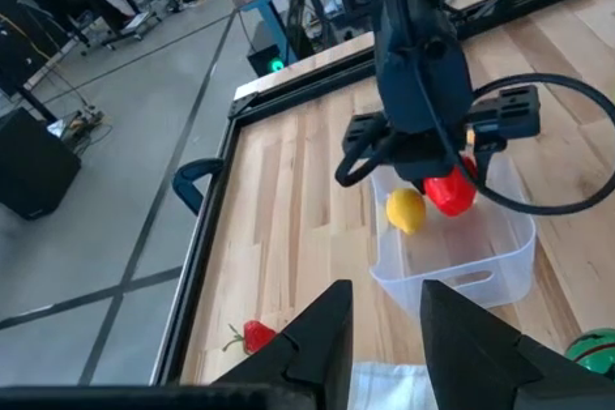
To move the small yellow fruit at (x=406, y=203) away from the middle of the image, do I slide it left or right?
right

To move the small yellow fruit at (x=406, y=203) toward the frame edge it is already nearest, should the wrist yaw left or right?
left

